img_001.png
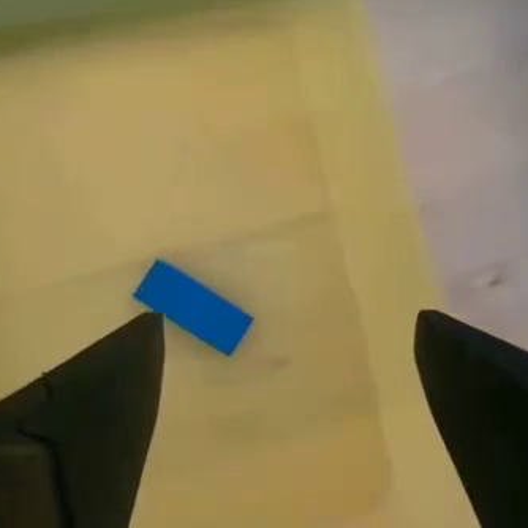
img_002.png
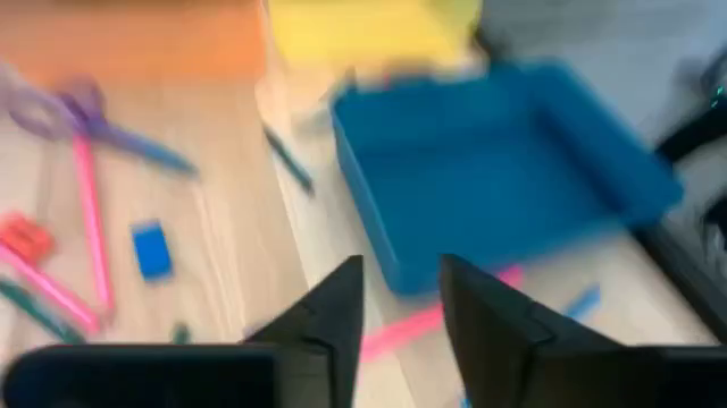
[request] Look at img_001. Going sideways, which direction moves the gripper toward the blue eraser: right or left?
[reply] Left.
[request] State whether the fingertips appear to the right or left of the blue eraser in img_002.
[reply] Right.
